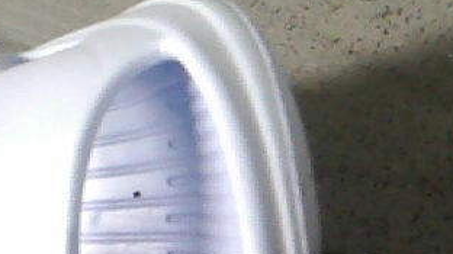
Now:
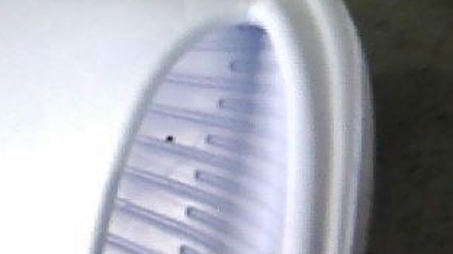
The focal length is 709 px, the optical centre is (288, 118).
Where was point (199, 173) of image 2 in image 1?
moved
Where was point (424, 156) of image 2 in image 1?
[376, 131]
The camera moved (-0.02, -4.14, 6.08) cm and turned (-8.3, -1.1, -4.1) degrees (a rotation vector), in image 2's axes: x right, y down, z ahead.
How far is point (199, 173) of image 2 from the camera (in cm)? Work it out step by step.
Same point in image 1: it moved, so can't triangulate
Depth by eye ≈ 16.2 cm
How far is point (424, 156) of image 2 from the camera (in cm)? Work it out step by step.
Same point in image 1: (376, 131)
Lens distortion: small
With the camera's turn undone = (376, 131) rotated by (8.3, 1.1, 4.1) degrees = (393, 35)
Disparity in y = 35 - 156 = -121 px
Pixels from centre = 35 - 118 = -83 px
Depth = (focal length · move down - pixels from centre · move ahead) / disparity = (709 · (-4.14) - (-83) · 6.08) / (-121) = (-2935.26 - (-504.64)) / (-121) = -2430.62 / (-121) = 20.1 cm
